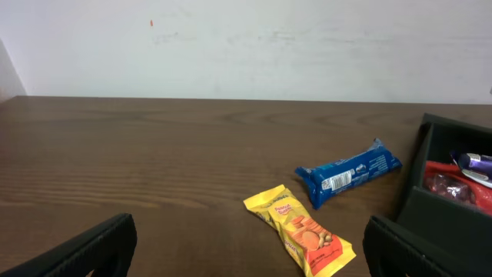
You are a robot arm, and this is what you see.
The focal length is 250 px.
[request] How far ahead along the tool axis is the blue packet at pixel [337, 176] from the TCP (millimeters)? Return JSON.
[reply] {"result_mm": 191}
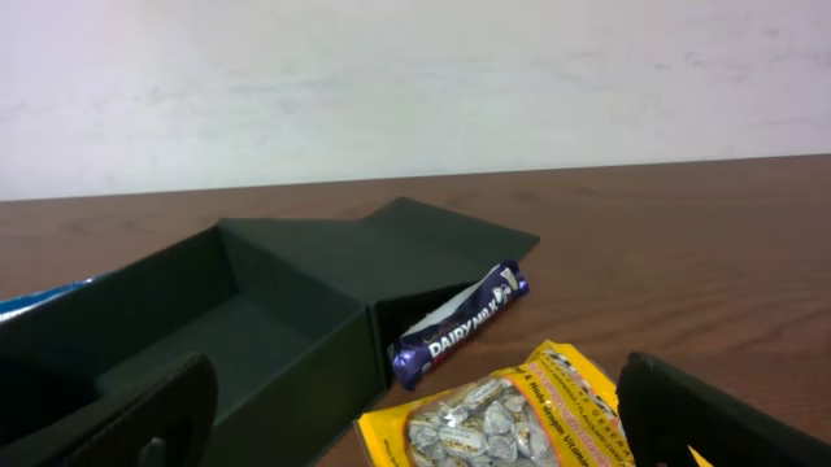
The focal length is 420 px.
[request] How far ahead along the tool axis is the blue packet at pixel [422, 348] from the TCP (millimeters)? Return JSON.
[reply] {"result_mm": 164}
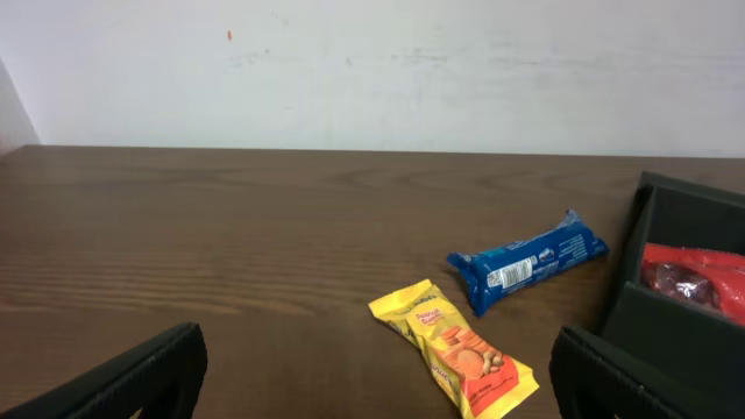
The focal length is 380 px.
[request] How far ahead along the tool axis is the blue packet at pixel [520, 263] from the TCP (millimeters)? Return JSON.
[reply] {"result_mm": 197}
